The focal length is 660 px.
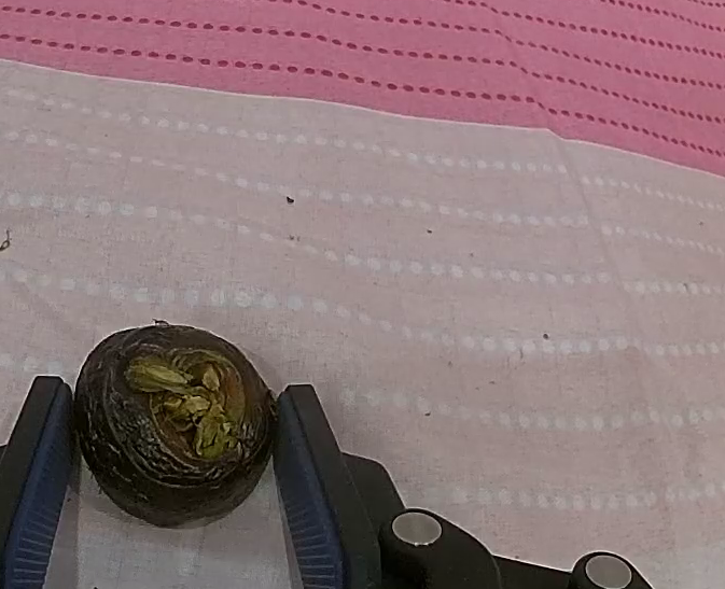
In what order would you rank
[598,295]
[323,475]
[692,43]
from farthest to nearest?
[692,43]
[598,295]
[323,475]

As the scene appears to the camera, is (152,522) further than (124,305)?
No

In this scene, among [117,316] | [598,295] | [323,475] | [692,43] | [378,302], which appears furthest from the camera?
[692,43]

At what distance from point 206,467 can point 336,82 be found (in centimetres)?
13.5

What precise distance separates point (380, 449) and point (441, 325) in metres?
0.036

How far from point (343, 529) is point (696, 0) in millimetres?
337

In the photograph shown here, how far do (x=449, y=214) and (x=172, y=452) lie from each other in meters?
0.104

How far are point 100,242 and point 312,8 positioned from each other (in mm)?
126

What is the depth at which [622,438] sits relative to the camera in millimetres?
153

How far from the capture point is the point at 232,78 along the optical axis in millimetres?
190

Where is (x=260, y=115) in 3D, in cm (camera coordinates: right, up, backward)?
(-2.8, 5.1, -18.3)

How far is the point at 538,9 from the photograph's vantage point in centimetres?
25.7

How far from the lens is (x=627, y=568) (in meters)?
0.080

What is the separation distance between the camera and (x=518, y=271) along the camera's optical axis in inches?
6.87

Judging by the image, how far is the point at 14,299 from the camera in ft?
0.424

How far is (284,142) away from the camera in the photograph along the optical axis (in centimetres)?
18.0

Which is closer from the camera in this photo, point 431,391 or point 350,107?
point 431,391

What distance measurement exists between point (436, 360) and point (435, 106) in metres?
0.091

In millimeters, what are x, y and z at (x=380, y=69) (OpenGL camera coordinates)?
(8, 73, -210)

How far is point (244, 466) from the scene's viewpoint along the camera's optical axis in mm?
111

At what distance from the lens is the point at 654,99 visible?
246 mm

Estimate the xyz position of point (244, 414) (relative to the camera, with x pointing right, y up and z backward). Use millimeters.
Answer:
(-20, -21, -112)

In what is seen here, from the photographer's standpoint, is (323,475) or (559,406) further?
(559,406)
